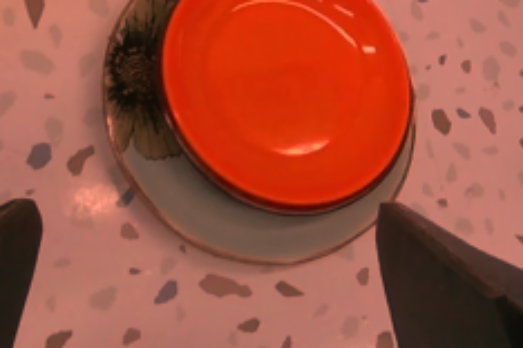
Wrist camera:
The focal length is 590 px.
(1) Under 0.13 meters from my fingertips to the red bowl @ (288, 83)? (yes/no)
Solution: No.
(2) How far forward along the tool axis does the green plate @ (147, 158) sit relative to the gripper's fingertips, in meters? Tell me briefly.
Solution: Close to 0.120 meters.
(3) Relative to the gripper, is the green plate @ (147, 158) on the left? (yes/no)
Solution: Yes.
